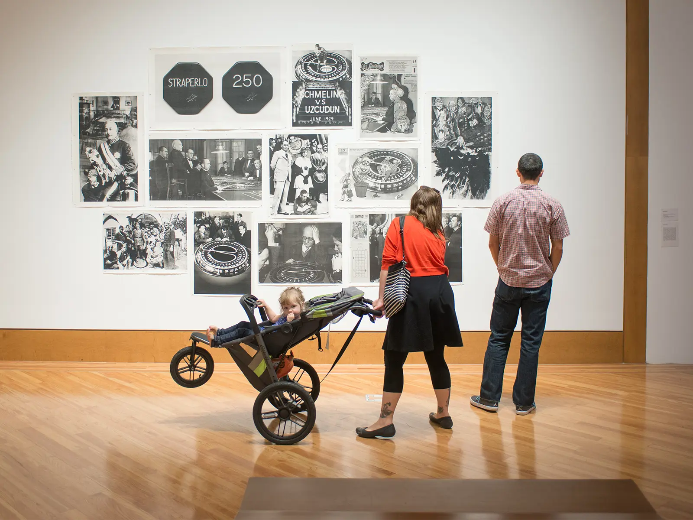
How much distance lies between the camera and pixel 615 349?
5.55m

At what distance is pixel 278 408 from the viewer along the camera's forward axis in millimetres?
3602

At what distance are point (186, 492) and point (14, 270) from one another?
397cm

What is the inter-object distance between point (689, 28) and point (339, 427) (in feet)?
16.6

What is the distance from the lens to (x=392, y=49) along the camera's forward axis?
5469 mm

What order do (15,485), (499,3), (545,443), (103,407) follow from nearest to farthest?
(15,485) < (545,443) < (103,407) < (499,3)

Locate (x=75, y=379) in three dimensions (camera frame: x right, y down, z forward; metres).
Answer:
(-2.44, 1.07, 5.05)

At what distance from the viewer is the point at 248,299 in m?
3.67

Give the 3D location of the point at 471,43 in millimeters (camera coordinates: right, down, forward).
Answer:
(1223, -2106, 5480)

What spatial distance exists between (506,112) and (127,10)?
12.7 feet

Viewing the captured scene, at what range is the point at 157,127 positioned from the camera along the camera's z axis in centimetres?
555

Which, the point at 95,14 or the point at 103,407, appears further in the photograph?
the point at 95,14

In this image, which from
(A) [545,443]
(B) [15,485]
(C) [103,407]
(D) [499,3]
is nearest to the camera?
(B) [15,485]

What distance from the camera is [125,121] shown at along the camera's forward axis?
18.3 feet

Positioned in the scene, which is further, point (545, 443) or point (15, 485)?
point (545, 443)

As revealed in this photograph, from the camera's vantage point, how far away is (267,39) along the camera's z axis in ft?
18.0

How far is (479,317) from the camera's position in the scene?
18.2 feet

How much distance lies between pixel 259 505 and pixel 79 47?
4.93 meters

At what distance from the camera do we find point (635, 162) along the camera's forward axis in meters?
5.49

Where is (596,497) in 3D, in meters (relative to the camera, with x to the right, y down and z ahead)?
(1.22, 1.16, 2.74)

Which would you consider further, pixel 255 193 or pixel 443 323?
pixel 255 193

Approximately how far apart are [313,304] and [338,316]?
0.68 feet

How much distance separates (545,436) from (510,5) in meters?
4.06
